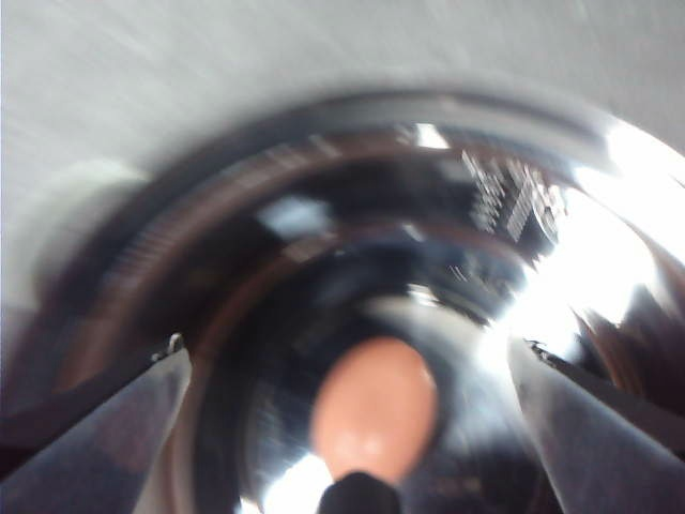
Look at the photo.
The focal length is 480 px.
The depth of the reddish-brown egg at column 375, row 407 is 17.1 cm.
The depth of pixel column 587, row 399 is 9.9 cm.
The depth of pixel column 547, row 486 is 19.8 cm.
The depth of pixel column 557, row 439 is 11.0 cm.
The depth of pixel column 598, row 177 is 14.8 cm.
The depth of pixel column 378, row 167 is 17.9 cm.
